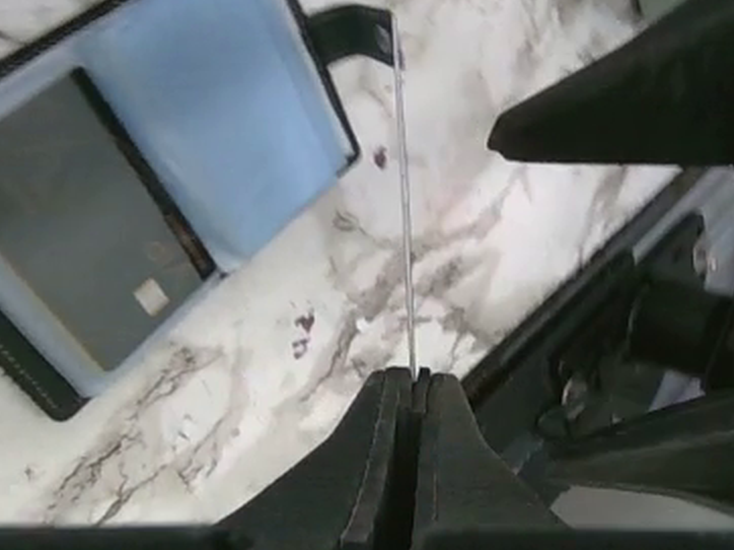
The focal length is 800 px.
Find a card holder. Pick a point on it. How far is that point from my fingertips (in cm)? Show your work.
Where the fingertips would meet: at (416, 390), depth ≈ 14.9 cm
Card holder: at (69, 197), depth ≈ 24.2 cm
Ahead = object depth − fingertip depth = 24.2 − 14.9 = 9.3 cm
Right of the fingertips ≈ -11.1 cm
Down from the fingertips ≈ -4.7 cm
Distance = √(ahead² + right² + down²) = √(9.3² + (-11.1)² + (-4.7)²) = 15.2 cm
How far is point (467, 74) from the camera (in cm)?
38.5
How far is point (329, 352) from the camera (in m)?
0.358
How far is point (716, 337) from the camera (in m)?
0.504
